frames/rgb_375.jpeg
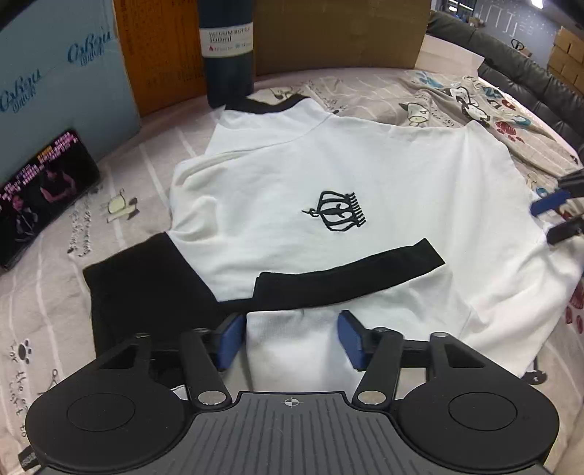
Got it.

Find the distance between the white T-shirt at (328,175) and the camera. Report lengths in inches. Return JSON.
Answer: {"value_in": 9}
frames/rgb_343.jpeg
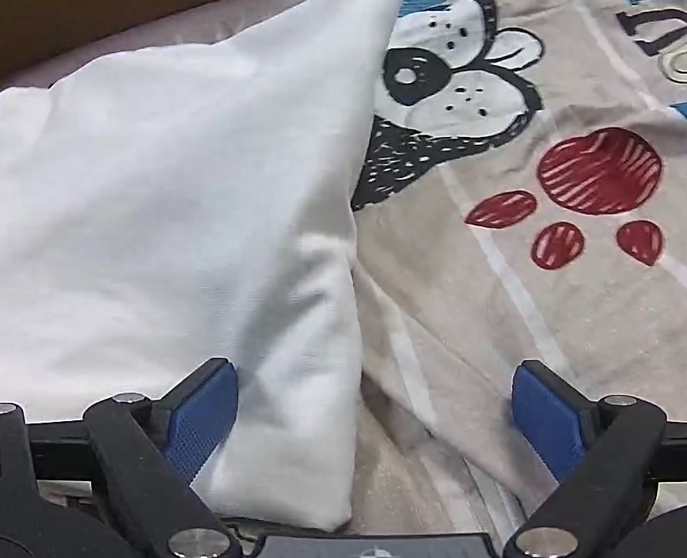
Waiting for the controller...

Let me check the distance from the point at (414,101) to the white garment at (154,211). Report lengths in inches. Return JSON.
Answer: {"value_in": 5}
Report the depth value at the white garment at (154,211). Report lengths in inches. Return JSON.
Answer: {"value_in": 7}
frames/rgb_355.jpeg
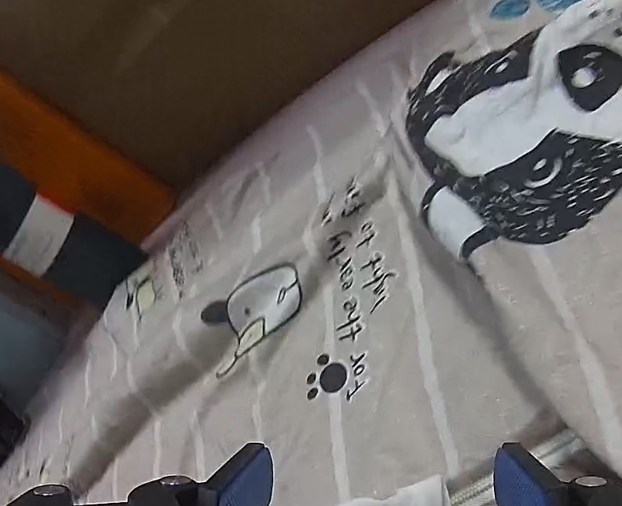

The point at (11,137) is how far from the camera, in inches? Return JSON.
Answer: {"value_in": 17}
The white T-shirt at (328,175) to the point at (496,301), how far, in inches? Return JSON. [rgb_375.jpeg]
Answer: {"value_in": 7}
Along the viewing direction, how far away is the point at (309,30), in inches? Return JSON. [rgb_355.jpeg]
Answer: {"value_in": 16}
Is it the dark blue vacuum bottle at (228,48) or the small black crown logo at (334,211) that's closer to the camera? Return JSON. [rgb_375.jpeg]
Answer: {"value": "small black crown logo"}
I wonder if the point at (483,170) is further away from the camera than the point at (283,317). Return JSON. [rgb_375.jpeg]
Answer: {"value": true}
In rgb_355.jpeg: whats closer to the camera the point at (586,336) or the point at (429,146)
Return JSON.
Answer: {"value": "point at (586,336)"}
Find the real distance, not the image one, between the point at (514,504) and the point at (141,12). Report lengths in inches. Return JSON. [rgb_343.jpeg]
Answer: {"value_in": 16}
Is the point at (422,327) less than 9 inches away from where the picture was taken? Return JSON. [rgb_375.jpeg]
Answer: {"value": true}
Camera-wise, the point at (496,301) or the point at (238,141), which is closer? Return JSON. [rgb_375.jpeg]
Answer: {"value": "point at (496,301)"}
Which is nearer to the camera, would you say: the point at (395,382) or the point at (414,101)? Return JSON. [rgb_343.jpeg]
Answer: {"value": "point at (395,382)"}
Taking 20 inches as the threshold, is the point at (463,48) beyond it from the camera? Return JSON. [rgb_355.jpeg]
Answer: {"value": false}
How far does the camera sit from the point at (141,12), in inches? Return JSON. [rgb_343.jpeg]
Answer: {"value_in": 15}
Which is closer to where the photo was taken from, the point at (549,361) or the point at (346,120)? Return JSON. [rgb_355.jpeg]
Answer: {"value": "point at (549,361)"}
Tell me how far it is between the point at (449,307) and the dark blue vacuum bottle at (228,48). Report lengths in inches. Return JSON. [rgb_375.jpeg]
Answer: {"value_in": 13}
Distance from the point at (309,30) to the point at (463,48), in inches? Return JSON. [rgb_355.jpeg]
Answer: {"value_in": 6}
